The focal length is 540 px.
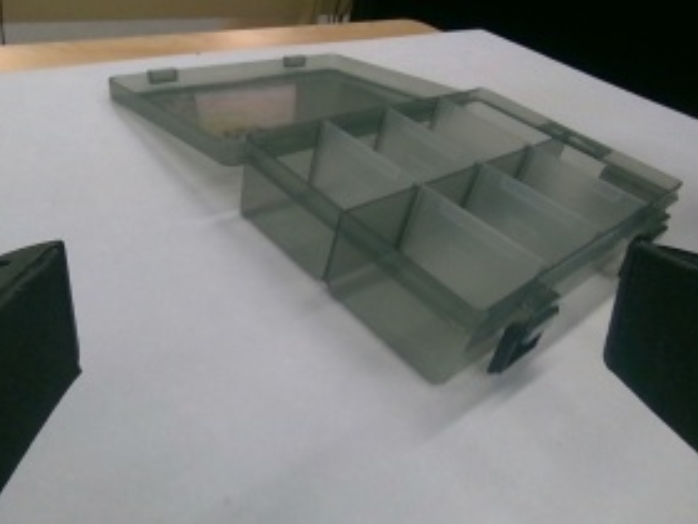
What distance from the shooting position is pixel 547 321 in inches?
8.24

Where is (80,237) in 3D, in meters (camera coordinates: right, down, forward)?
(-0.115, -0.011, 0.220)

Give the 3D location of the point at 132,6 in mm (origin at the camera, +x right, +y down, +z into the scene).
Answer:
(-613, -727, 1448)

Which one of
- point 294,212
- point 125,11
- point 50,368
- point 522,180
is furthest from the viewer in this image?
point 125,11

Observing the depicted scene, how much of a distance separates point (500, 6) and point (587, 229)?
1.121m

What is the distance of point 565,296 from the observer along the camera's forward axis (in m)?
0.271

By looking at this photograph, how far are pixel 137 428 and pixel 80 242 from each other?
0.096 m

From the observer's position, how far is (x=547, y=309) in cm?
20.7

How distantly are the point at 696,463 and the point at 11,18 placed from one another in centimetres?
159.8

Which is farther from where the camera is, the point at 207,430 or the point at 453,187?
the point at 453,187

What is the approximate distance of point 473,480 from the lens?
0.179 m

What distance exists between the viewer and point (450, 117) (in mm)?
329

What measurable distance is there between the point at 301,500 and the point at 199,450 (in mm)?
34

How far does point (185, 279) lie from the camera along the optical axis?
8.52 inches

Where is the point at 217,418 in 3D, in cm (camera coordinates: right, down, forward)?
(-4.3, 5.1, 17.1)

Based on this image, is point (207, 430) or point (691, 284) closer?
point (691, 284)

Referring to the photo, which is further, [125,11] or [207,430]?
[125,11]

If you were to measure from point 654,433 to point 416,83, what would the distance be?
295 millimetres

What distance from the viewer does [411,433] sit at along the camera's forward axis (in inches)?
7.35

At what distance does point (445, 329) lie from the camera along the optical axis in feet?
0.632

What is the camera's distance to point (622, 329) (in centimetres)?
9.9

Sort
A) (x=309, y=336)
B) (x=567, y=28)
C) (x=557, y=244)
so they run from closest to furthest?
(x=309, y=336)
(x=557, y=244)
(x=567, y=28)

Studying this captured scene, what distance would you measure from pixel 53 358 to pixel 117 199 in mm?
185
